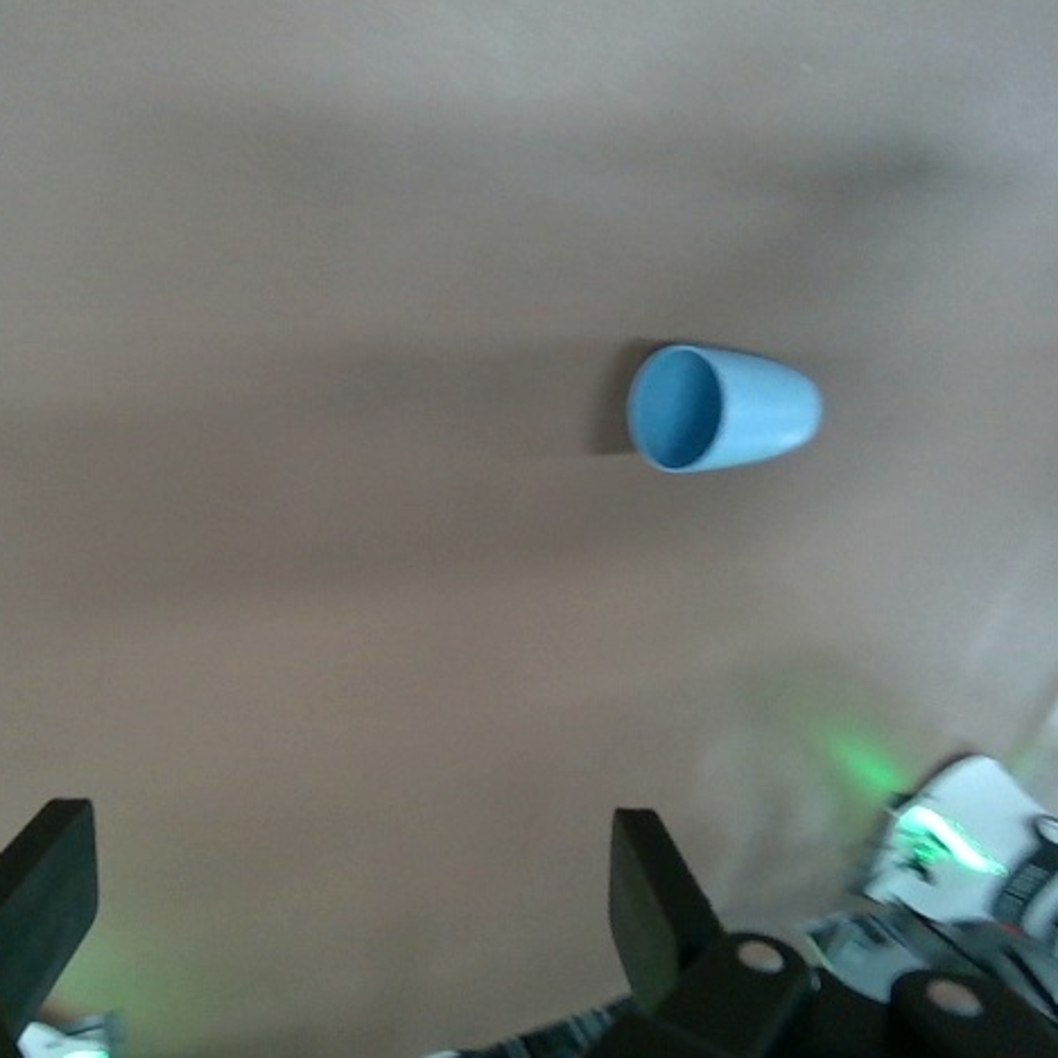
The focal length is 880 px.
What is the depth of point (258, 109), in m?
0.407
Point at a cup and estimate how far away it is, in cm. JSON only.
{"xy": [686, 408], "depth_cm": 56.7}
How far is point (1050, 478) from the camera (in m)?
0.801
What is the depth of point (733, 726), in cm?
78.4
